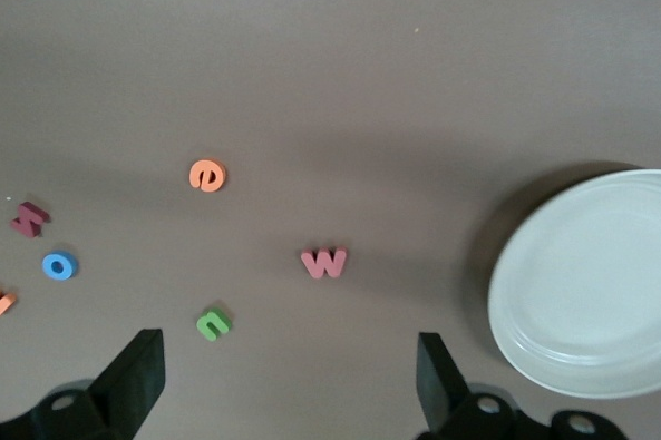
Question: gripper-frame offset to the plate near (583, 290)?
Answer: You'd move 223 millimeters right, 46 millimeters down and 176 millimeters forward.

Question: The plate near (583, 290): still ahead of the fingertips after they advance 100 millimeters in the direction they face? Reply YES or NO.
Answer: YES.

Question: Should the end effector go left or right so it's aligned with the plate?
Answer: I'm going with right.

